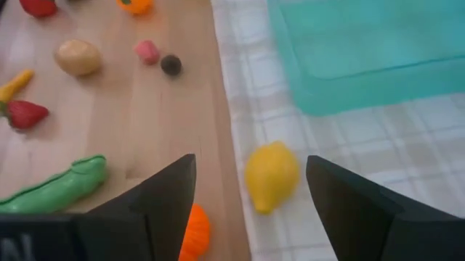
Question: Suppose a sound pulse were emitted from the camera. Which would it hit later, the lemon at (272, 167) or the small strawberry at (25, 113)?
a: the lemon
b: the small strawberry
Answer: b

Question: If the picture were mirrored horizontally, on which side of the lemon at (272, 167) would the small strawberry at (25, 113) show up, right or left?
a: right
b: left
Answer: a

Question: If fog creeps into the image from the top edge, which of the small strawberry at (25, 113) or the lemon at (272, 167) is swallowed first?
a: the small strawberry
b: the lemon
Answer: a

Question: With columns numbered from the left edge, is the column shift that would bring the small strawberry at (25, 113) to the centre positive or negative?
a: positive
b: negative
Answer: a

